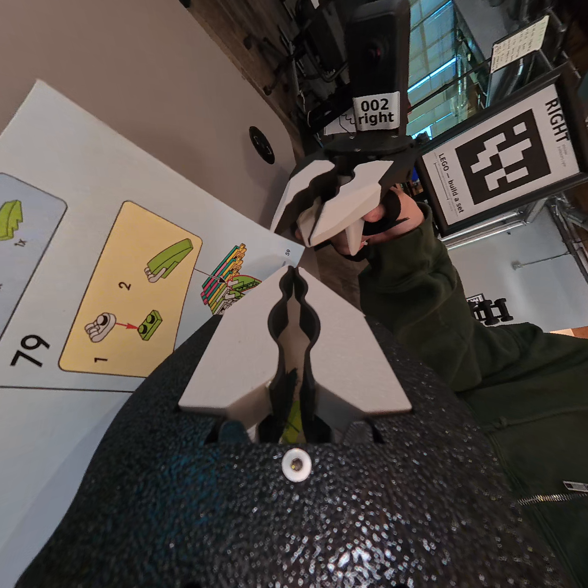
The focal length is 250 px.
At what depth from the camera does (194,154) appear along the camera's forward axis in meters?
0.151

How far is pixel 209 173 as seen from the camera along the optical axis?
0.515 ft

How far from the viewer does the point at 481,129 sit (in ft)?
1.928

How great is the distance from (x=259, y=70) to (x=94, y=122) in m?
2.719

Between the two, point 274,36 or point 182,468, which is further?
point 274,36

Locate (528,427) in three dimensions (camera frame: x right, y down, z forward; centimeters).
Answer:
(30.2, 17.2, 31.8)

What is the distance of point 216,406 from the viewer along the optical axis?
6.4 centimetres

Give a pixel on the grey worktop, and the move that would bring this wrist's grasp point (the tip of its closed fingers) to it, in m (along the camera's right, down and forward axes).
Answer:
(143, 79), offset (-0.082, -0.102, -0.017)

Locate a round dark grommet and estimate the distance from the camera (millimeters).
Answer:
(261,145), 229 millimeters

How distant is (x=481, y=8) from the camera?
14.195 ft

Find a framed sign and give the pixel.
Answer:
[506,149]

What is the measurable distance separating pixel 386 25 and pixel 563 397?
0.464 meters

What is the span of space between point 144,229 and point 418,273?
0.880 feet

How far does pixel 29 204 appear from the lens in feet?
0.261

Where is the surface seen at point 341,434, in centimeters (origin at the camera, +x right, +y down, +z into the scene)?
(1.4, 4.2, 7.3)

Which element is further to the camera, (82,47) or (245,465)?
(82,47)

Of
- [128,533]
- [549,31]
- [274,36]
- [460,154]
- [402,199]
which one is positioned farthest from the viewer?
[549,31]

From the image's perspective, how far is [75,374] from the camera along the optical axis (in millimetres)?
76

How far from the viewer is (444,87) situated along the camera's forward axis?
2.825 m

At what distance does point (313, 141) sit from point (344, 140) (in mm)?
3047
